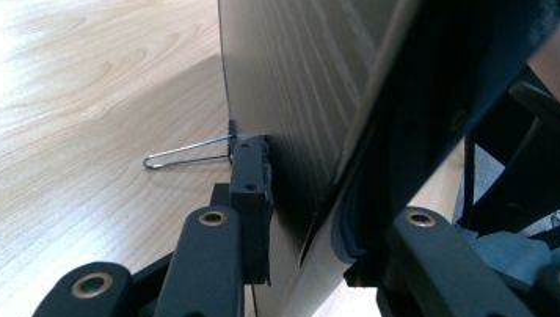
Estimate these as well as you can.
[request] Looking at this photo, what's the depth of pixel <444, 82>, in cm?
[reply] About 4.3 cm.
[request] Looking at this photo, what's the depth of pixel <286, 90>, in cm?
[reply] About 8.8 cm.
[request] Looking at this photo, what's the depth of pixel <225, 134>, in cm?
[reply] About 30.9 cm.
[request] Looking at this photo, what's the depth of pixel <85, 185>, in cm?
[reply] About 23.0 cm.
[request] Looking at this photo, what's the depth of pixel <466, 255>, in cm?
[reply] About 6.7 cm.
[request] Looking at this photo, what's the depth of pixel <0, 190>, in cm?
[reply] About 20.6 cm.
